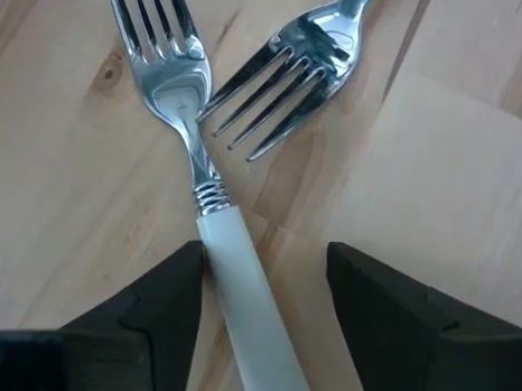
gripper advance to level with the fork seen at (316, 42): 24 mm
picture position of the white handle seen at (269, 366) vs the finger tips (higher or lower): Lower
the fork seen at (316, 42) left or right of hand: Right
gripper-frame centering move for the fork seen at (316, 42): 15 mm right; 61 mm up
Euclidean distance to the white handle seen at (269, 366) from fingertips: 31 mm
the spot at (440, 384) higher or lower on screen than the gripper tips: Lower
